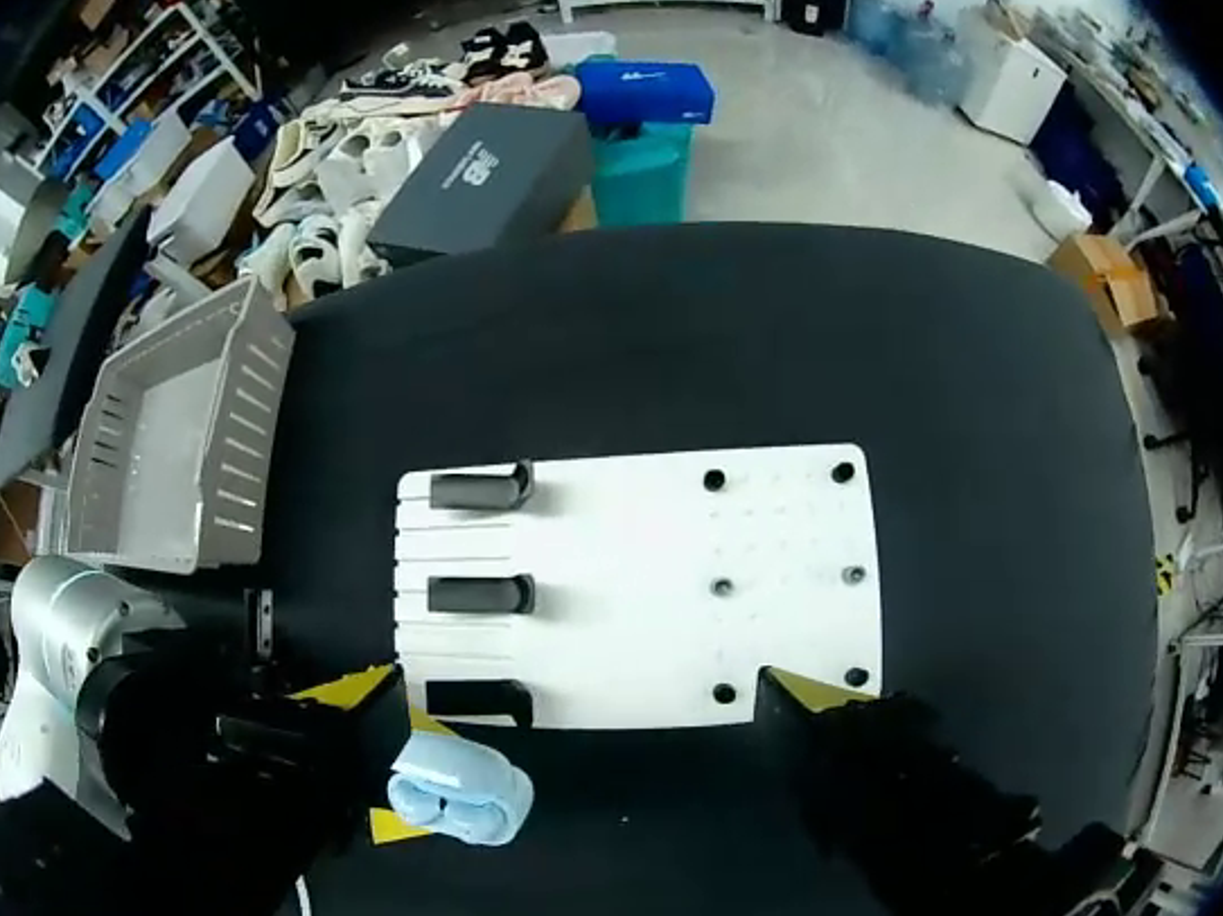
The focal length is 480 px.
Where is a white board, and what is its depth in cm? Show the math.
Position in the image: (630, 641)
Endpoints: (629, 457), (643, 728)
Size in pixels = sqrt((643 - 629)^2 + (728 - 457)^2) = 271 px
Real size: about 15.8 cm
Depth = focal length * real size / size in pixels = 480 * 15.8 / 271 = 28.0 cm
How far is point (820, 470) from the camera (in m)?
0.259
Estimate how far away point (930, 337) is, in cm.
27.0
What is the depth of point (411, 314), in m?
0.342
